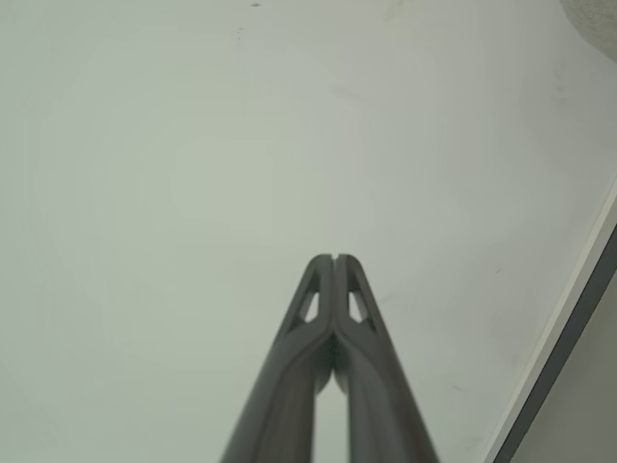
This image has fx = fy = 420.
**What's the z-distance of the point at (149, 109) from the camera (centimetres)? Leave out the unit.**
53.2

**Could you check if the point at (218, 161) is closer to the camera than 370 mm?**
no

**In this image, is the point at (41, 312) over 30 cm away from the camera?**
yes

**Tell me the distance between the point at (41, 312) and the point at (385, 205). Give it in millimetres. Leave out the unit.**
574

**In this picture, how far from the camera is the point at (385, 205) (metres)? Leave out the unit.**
0.590

